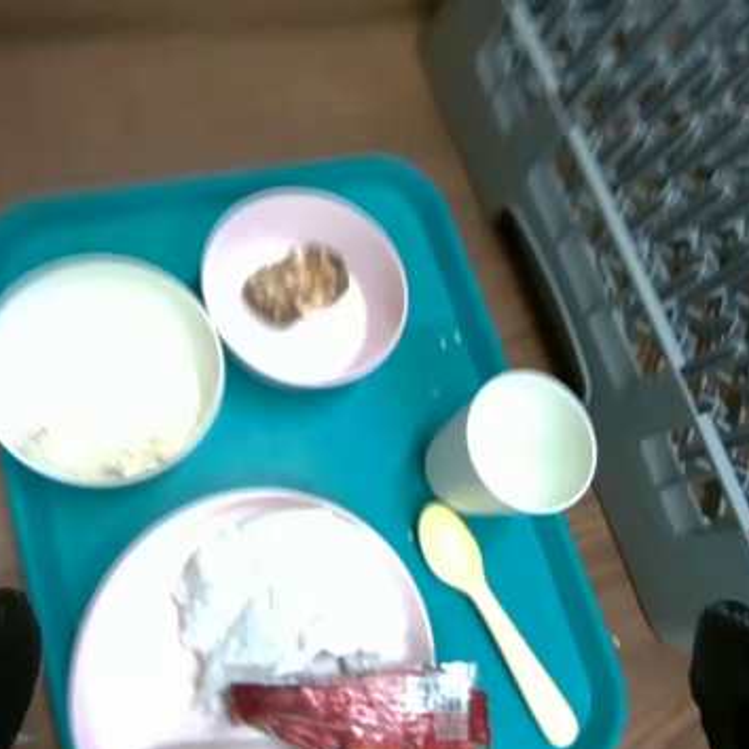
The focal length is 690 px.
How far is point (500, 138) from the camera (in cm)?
47.9
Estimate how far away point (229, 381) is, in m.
0.413
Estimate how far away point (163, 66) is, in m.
0.470
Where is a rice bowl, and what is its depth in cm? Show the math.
Location: (96, 369)
Edge pixels: (32, 272), (163, 469)
Size in pixels = √((163 - 32)² + (469 - 272)²) = 237 px
Actual size ≈ 12.1 cm
Depth = focal length · actual size / size in pixels = 690 · 12.1 / 237 = 35.2 cm
